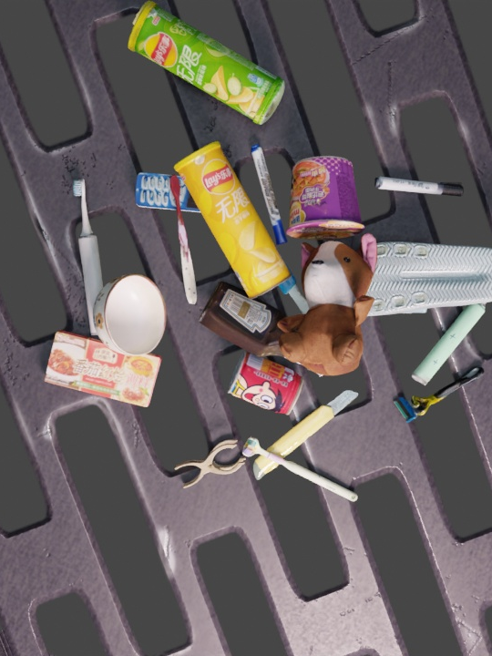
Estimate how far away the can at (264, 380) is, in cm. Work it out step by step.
Edge pixels: (236, 371), (298, 397)
Actual span parallel to the image plane: about 9.6 cm
Span in the image = sqrt((298 - 236)^2 + (397 - 371)^2) = 67 px
Focal length: about 840 px
Distance = focal length * actual span / span in the image = 840 * 9.6 / 67 = 120.4 cm
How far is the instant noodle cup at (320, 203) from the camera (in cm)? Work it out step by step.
Edge pixels: (325, 155), (325, 240)
Actual span parallel to the image plane: about 11.8 cm
Span in the image = 240 - 155 = 85 px
Distance = focal length * actual span / span in the image = 840 * 11.8 / 85 = 116.6 cm
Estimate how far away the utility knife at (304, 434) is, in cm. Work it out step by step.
Edge pixels: (254, 473), (350, 390)
Actual span parallel to the image plane: about 18.7 cm
Span in the image = sqrt((350 - 254)^2 + (473 - 390)^2) = 127 px
Distance = focal length * actual span / span in the image = 840 * 18.7 / 127 = 123.7 cm
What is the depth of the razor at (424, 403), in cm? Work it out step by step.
Edge pixels: (400, 413), (480, 366)
Actual span parallel to the image plane: about 13.8 cm
Span in the image = sqrt((480 - 400)^2 + (413 - 366)^2) = 93 px
Distance = focal length * actual span / span in the image = 840 * 13.8 / 93 = 124.6 cm
